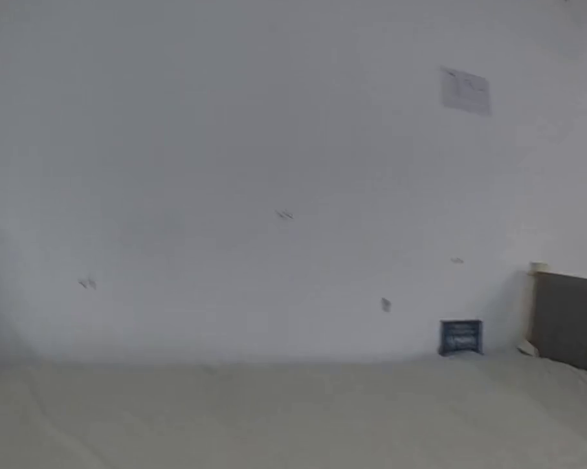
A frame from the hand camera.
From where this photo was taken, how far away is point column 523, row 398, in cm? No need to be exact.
74 cm
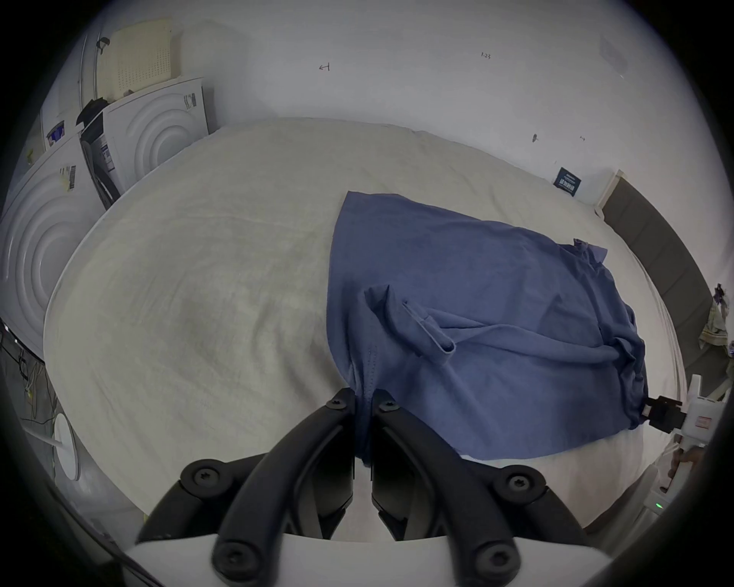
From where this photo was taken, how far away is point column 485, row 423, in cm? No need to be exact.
14 cm
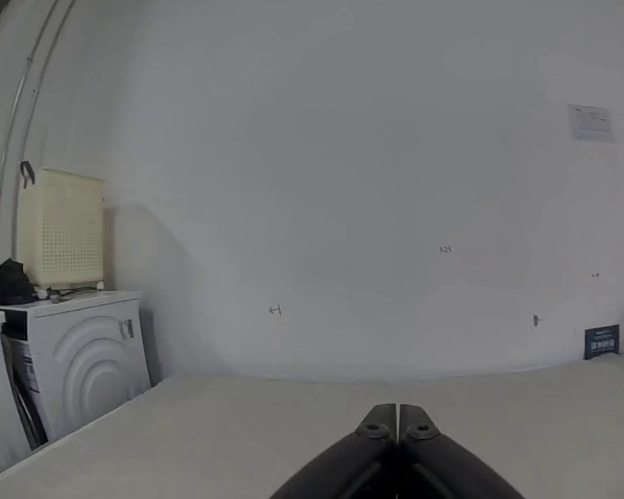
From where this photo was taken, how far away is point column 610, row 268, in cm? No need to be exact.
89 cm
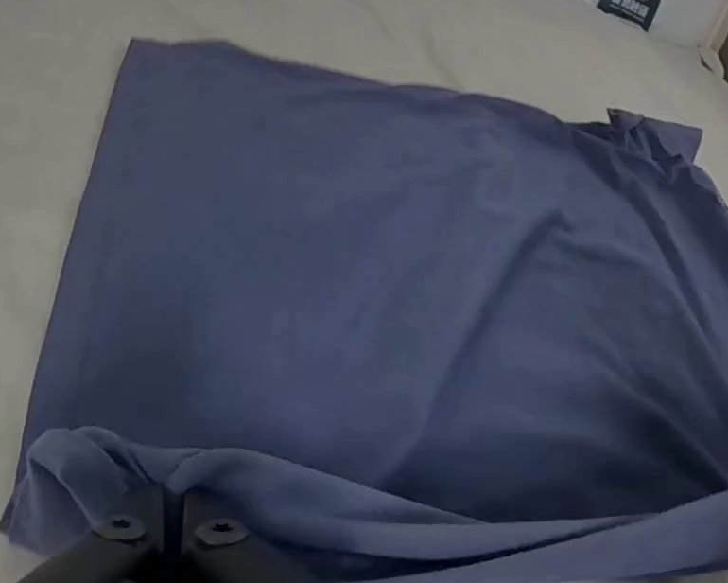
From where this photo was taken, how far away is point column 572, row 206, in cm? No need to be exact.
41 cm
